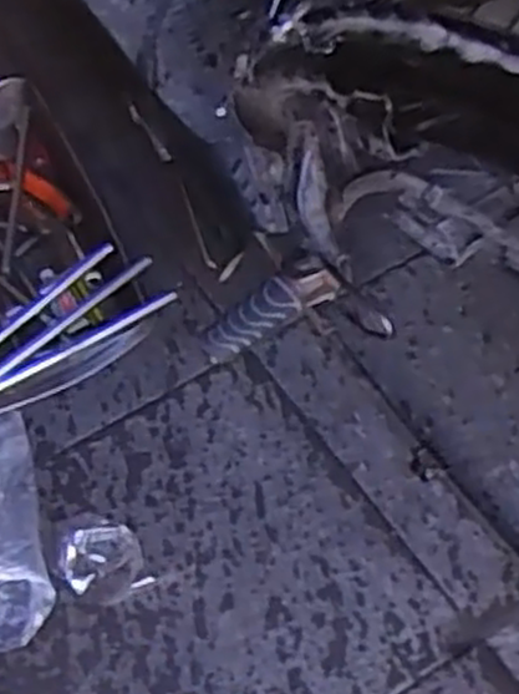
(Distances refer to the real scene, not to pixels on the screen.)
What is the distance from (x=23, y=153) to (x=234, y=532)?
0.427m

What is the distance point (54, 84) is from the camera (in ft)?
3.356

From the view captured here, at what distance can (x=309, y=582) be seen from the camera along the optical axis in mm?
699

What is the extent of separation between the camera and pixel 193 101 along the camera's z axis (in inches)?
30.19

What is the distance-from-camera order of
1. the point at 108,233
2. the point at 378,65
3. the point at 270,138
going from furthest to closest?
1. the point at 108,233
2. the point at 270,138
3. the point at 378,65

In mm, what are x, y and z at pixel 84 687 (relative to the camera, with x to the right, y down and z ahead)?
(-125, 243, 653)

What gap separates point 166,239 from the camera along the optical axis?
86.8 centimetres

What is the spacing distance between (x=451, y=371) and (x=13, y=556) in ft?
1.269

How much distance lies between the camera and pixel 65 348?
2.477ft

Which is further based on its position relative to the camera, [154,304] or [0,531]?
[154,304]

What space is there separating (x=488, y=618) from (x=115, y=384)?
34.6 cm

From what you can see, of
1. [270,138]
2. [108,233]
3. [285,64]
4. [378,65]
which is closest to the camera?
[378,65]

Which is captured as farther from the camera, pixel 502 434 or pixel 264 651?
pixel 502 434

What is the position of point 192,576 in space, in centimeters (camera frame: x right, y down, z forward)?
(-5.1, 17.3, 70.0)

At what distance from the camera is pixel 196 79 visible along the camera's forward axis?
0.777 m

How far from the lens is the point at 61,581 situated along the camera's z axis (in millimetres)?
693

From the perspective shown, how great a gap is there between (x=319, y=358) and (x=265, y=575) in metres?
0.195

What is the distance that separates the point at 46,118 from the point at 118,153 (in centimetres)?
7.7

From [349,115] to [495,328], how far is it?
28.8 cm

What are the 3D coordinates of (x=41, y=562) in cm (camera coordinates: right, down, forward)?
(-16.4, 16.2, 69.0)

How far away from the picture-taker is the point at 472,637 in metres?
0.686

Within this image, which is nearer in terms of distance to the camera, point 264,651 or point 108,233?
point 264,651

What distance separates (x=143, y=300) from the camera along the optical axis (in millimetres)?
774
